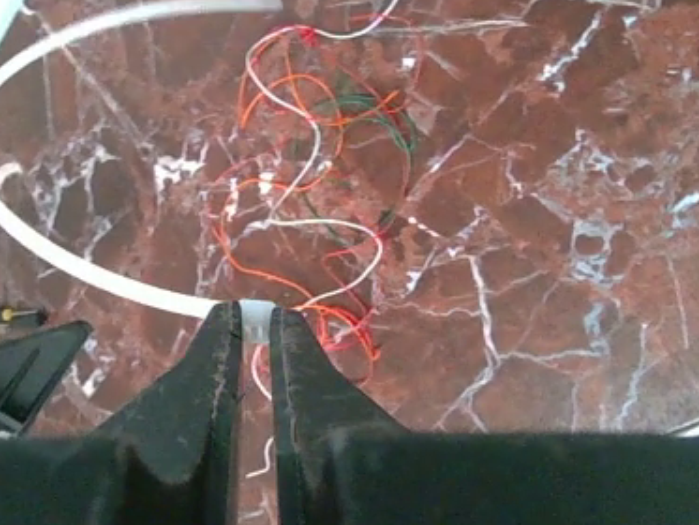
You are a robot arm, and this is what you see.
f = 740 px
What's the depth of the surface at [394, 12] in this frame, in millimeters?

553 millimeters.

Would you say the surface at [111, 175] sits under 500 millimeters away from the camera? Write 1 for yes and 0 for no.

0

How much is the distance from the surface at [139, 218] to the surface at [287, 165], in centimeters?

20.7 centimeters.

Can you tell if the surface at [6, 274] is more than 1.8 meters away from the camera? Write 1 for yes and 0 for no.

0

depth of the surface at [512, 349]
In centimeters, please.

55.4 centimeters.

